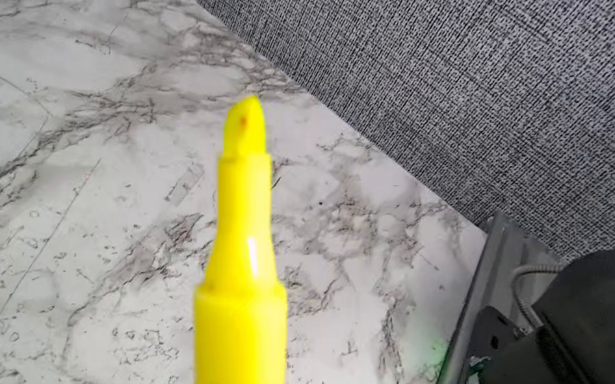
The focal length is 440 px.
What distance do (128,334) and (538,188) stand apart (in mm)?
518

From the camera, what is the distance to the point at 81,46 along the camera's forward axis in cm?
40.9

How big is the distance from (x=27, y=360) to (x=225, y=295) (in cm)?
19.5

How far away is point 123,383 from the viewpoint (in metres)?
0.209

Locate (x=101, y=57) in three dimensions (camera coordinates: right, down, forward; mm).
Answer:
(-199, -121, 412)

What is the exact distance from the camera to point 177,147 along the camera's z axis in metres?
0.375

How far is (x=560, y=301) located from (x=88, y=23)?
1.522ft

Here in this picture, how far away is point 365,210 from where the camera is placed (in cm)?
45.6

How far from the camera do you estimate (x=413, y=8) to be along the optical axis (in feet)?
1.912

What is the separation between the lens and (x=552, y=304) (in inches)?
11.10

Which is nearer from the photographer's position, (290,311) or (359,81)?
(290,311)

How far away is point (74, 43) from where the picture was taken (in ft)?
1.329

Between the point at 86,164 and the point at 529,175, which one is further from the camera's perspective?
the point at 529,175

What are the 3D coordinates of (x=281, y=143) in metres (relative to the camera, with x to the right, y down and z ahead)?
(-0.030, -0.045, 0.468)

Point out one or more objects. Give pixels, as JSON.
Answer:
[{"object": "uncapped yellow highlighter", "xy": [240, 331]}]

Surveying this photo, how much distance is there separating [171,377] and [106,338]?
0.042 metres

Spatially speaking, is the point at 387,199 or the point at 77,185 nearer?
the point at 77,185

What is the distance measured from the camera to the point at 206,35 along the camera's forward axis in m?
0.558
